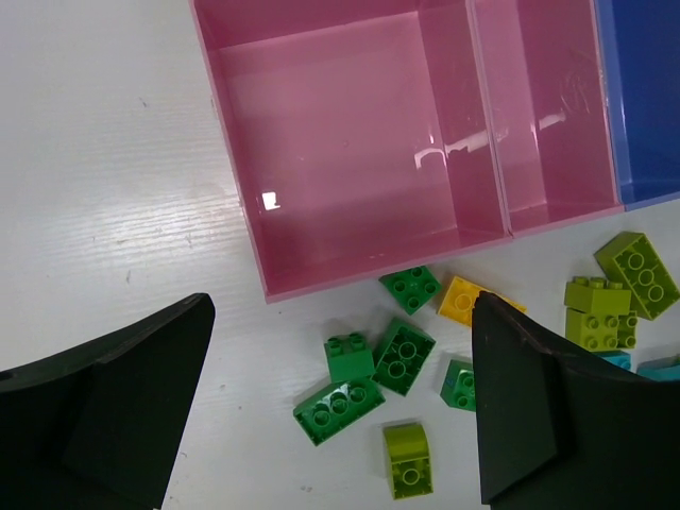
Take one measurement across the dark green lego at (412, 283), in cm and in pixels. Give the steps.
Actual size ≈ 3.2 cm
Edges: (394, 298), (428, 270)
Apparent size = √((428 - 394)² + (298 - 270)²) = 44 px
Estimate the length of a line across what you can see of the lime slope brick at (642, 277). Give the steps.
Actual size ≈ 6.9 cm
Edges: (613, 239), (666, 309)
Apparent size = √((666 - 613)² + (309 - 239)²) = 88 px
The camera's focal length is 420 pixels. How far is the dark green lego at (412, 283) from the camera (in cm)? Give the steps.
Depth = focal length × actual size / apparent size = 420 × 3.2 / 44 = 30.5 cm
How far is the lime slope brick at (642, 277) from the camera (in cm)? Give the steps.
Depth = focal length × actual size / apparent size = 420 × 6.9 / 88 = 32.9 cm
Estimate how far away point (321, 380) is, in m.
0.319
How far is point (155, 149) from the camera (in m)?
0.286
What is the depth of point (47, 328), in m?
0.291
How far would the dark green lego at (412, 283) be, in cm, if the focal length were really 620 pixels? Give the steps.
Depth = focal length × actual size / apparent size = 620 × 3.2 / 44 = 45.1 cm
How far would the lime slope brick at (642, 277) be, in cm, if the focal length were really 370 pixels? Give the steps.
Depth = focal length × actual size / apparent size = 370 × 6.9 / 88 = 29.0 cm
